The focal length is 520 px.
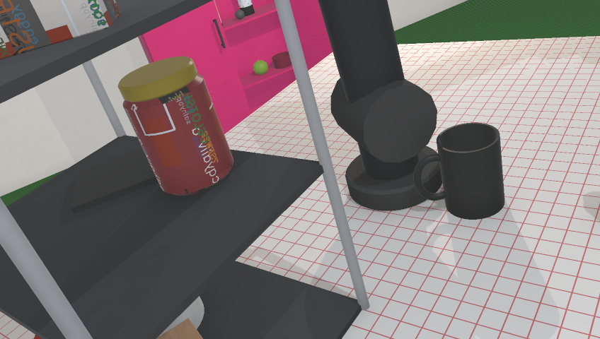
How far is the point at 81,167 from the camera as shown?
0.640m

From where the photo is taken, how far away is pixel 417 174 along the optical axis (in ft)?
2.182

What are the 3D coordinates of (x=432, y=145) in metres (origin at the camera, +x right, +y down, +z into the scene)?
(0.218, -0.040, 0.851)

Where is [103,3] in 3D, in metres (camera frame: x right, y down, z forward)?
(-0.125, -0.105, 0.330)

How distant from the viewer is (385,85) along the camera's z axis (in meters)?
0.659

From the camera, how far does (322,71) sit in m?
1.285

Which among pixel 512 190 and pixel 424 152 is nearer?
pixel 512 190

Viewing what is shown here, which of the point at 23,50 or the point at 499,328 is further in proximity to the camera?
the point at 499,328

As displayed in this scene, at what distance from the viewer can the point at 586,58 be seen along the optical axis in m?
0.974

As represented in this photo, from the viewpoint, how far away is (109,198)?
54.1 cm

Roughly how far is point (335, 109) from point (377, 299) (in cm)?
28.1

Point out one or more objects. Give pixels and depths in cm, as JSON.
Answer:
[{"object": "mug", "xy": [468, 171], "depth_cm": 63.1}, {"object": "jar", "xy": [177, 125], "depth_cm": 46.5}]

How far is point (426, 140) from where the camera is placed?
0.695 meters

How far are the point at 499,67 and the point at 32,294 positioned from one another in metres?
0.926

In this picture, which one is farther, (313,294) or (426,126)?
(426,126)

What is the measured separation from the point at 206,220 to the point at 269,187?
0.066m

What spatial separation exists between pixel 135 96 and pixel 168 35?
182.8cm

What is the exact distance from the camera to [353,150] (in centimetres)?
90.3
